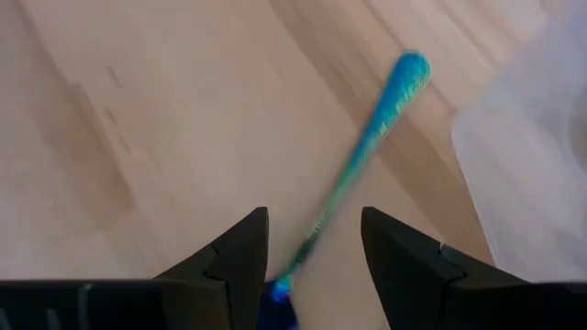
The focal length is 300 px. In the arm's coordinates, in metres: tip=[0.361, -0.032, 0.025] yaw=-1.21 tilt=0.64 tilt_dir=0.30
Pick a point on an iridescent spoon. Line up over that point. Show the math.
Iridescent spoon: at (410, 72)
Going straight down, the gripper lands at: (310, 224)
Offset right in the image ≈ 0.057 m
Offset up in the image ≈ 0.083 m
Image right, in the arm's axes = (cos(yaw), sin(yaw)) = (cos(-1.21), sin(-1.21)) = (0.353, -0.936)
Image up, in the arm's axes = (-sin(yaw), cos(yaw)) = (0.936, 0.353)
Move = offset right · image right + offset up · image up = 0.057 · (0.353, -0.936) + 0.083 · (0.936, 0.353) = (0.098, -0.024) m
Goal = tip + move = (0.361, -0.032) + (0.098, -0.024) = (0.459, -0.056) m
Length of the move = √(0.098² + (-0.024)²) = 0.101 m
Already lined up (within 0.02 m)? 0.101 ≥ 0.02, so no
